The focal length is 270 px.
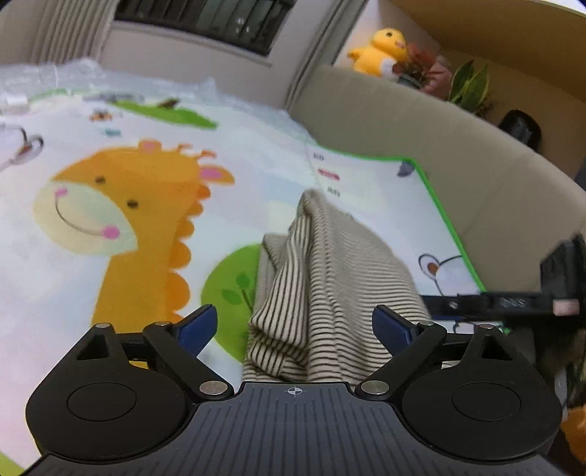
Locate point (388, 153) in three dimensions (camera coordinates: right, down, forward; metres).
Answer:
(0.262, -0.252, 0.711)

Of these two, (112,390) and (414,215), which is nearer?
(112,390)

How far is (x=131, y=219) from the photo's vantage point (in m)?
0.240

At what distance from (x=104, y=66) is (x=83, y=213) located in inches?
80.01

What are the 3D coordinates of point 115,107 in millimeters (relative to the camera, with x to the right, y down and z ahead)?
(-401, -302, 458)

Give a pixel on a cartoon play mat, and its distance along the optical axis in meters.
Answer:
[121,204], 0.247 meters

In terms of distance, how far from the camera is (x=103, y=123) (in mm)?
379

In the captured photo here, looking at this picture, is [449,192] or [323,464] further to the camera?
[449,192]

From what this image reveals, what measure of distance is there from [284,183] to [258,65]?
1.788 meters

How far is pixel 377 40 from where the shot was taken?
996mm

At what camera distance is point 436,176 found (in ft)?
1.872

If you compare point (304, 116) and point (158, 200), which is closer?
point (158, 200)

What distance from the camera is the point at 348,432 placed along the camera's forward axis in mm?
46

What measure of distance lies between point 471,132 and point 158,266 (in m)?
0.657

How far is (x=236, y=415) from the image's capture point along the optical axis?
0.166 feet

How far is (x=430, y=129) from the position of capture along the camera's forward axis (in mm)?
597

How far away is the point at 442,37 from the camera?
3.437 ft

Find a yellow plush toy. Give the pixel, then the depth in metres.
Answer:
(381, 51), 1.005 metres

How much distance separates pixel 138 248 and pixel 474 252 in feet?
1.830
